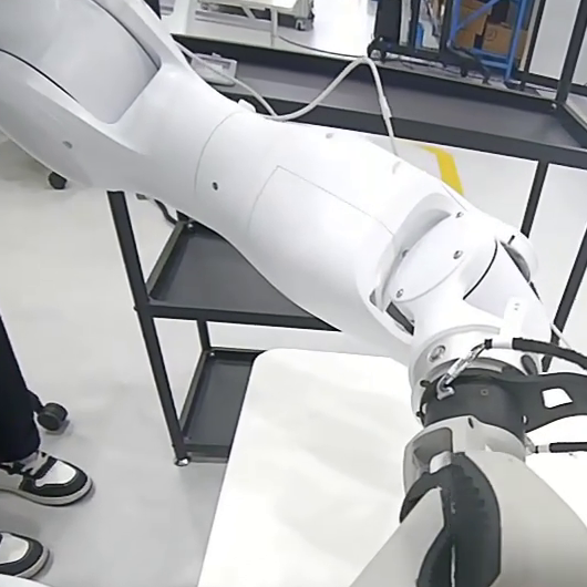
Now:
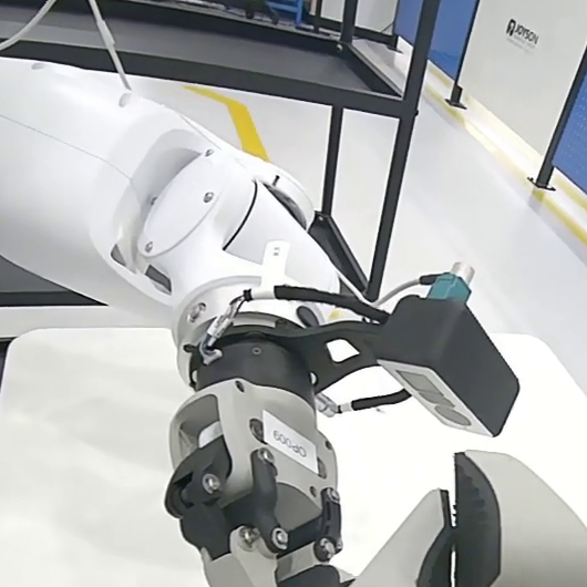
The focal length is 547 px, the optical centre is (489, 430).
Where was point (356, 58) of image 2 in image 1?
[569, 115]
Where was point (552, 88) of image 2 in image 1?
out of view
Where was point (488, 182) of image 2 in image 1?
out of view
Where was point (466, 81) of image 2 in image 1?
out of view
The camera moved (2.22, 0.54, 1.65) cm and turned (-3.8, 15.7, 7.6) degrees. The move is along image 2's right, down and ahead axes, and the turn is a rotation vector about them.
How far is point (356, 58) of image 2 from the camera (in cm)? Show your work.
Same point in image 1: (569, 115)
Lens distortion: too large to triangulate
Estimated depth ≈ 79.6 cm
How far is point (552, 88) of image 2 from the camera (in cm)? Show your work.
Same point in image 1: out of view, so can't triangulate
Estimated depth ≈ 187.8 cm
